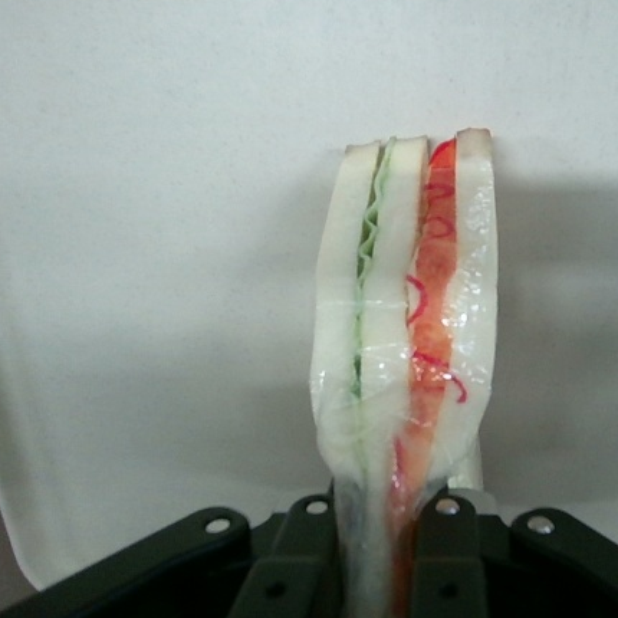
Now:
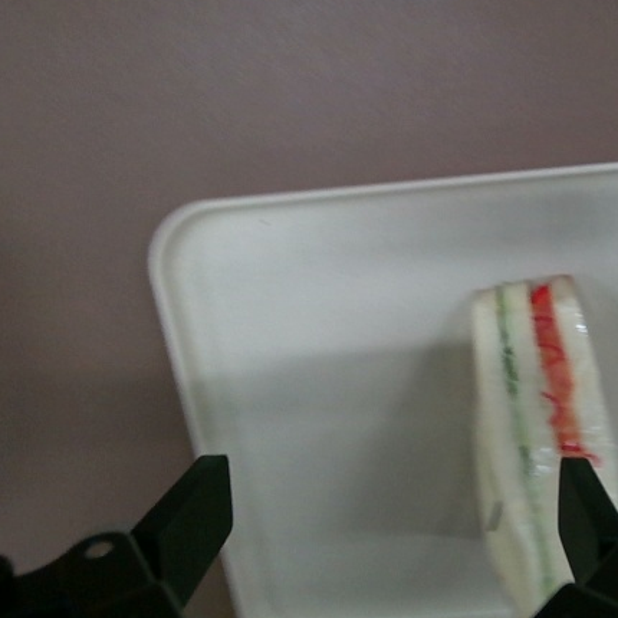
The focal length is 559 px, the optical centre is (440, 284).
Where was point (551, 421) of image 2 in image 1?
[418, 321]
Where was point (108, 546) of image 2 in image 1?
on the gripper
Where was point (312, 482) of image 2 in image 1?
[126, 399]
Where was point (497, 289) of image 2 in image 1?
[381, 146]
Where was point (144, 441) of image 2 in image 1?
out of view
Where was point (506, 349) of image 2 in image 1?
[371, 218]
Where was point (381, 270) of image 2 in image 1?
[215, 102]
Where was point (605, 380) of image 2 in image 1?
[524, 291]
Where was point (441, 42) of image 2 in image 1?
out of view
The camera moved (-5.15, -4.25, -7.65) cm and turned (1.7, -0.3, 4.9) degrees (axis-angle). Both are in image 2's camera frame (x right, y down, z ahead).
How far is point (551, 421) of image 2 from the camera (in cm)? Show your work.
Same point in image 1: (418, 321)
Lens distortion: small
With the camera's turn undone = (418, 321) rotated by (-1.7, 0.3, -4.9) degrees = (425, 339)
Shift in x = 425 - 551 = -126 px
Pixels from centre = 425 - 440 = -15 px
Depth = (focal length * move right - pixels from centre * move ahead) / shift = (559 * (-5.15) - (-15) * (-7.65)) / (-126) = (-2878.85 - 114.75) / (-126) = -2993.6 / (-126) = 23.8 cm
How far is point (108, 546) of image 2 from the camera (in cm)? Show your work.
Same point in image 1: it moves with the camera, so can't triangulate
Estimated depth ≈ 10.4 cm
